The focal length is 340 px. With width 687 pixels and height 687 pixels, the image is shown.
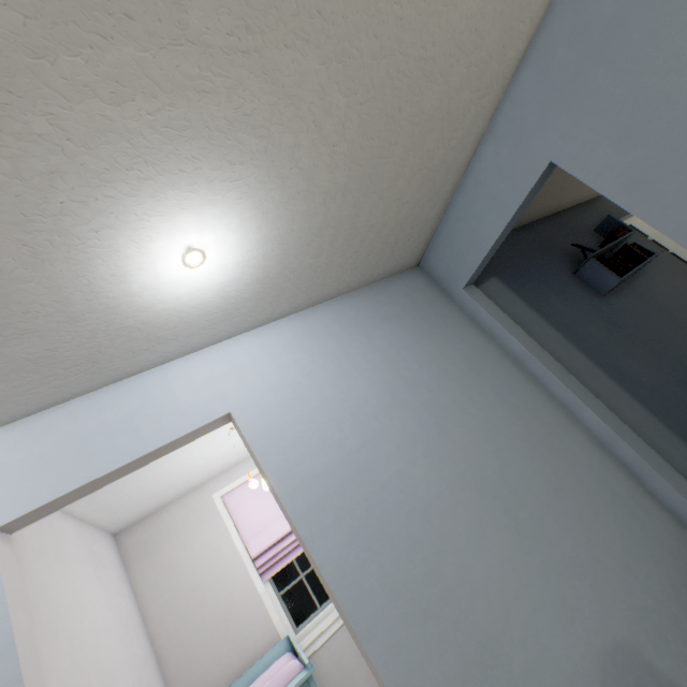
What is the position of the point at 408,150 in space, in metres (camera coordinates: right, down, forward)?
(0.31, -0.92, 1.64)

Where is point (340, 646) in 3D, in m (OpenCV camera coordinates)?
(-0.02, 2.63, 2.97)

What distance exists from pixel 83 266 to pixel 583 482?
98.3 inches

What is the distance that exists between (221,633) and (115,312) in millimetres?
2960

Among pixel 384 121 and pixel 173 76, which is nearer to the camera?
pixel 173 76

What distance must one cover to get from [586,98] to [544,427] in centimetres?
166

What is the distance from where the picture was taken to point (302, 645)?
9.50 feet

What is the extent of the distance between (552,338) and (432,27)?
6.77 feet

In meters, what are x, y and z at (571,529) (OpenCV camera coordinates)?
(1.13, 0.92, 1.70)

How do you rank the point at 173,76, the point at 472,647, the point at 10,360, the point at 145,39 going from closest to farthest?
1. the point at 145,39
2. the point at 173,76
3. the point at 10,360
4. the point at 472,647

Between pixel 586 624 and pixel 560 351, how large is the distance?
1.58 metres

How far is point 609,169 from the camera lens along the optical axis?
1535mm

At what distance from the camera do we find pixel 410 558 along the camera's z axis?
147 centimetres

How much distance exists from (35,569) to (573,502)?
269cm

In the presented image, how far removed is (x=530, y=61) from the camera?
1.61 metres

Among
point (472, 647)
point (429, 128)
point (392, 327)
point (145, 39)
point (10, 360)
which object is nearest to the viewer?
point (145, 39)

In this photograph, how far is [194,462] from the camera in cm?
295

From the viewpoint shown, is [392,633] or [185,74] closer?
[185,74]

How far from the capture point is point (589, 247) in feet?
11.2

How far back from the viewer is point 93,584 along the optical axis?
2207mm

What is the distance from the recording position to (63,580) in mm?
1865

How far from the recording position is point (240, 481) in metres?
3.57

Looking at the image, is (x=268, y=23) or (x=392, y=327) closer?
(x=268, y=23)
